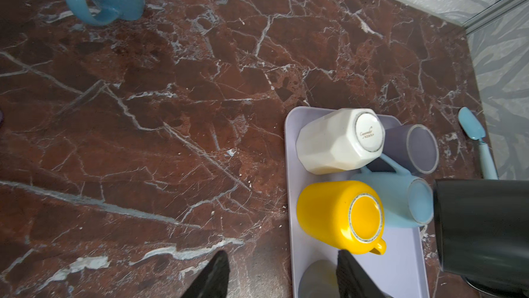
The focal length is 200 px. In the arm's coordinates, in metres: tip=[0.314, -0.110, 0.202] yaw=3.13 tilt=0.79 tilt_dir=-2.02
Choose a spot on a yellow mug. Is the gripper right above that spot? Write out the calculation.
Yellow mug: pixel (340, 214)
Going straight down, the gripper lands at: (224, 221)
Offset right in the picture ≈ 0.112 m
Offset up in the picture ≈ 0.011 m
Picture right, in the arm's axes = (cos(yaw), sin(yaw)) = (cos(3.13), sin(3.13)) = (-1.000, 0.012)
Picture up, in the arm's axes = (-sin(yaw), cos(yaw)) = (-0.012, -1.000)
Move = offset right × picture right + offset up × picture up = 0.112 × (-1.000, 0.012) + 0.011 × (-0.012, -1.000) = (-0.112, -0.010) m
Goal = tip + move = (0.314, -0.110) + (-0.112, -0.010) = (0.202, -0.120) m
Distance to move = √((-0.112)² + (-0.010)²) = 0.112 m
Lined up (within 0.02 m)? 0.112 ≥ 0.02, so no
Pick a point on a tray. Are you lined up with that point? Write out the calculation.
Tray: pixel (395, 270)
Going straight down, the gripper lands at: (224, 221)
Offset right in the picture ≈ 0.305 m
Offset up in the picture ≈ -0.091 m
Picture right, in the arm's axes = (cos(yaw), sin(yaw)) = (cos(3.13), sin(3.13)) = (-1.000, 0.012)
Picture up, in the arm's axes = (-sin(yaw), cos(yaw)) = (-0.012, -1.000)
Move = offset right × picture right + offset up × picture up = 0.305 × (-1.000, 0.012) + (-0.091) × (-0.012, -1.000) = (-0.304, 0.095) m
Goal = tip + move = (0.314, -0.110) + (-0.304, 0.095) = (0.010, -0.015) m
Distance to move = √((-0.304)² + 0.095²) = 0.318 m
Lined up (within 0.02 m)? 0.318 ≥ 0.02, so no
